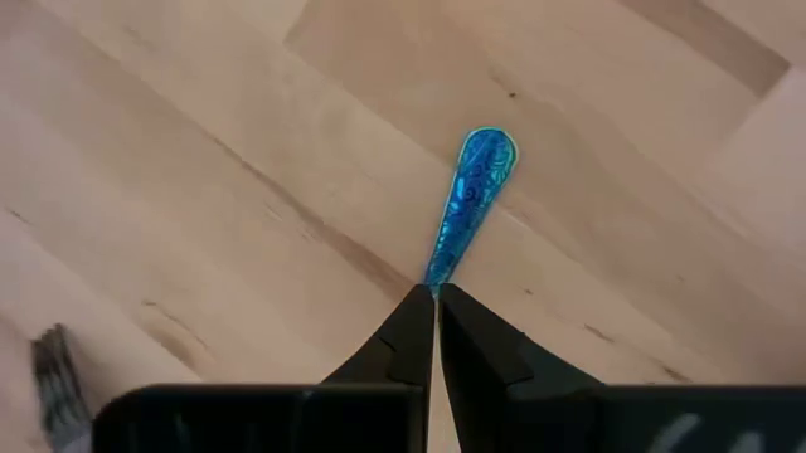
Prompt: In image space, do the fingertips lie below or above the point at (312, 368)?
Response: above

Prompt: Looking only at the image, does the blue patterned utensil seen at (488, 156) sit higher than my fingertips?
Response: yes

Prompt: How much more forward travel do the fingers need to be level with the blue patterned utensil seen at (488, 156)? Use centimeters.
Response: 5.3 cm

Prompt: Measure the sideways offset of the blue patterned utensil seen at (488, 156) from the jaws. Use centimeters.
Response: 2.1 cm right

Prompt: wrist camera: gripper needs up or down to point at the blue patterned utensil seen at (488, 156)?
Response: up

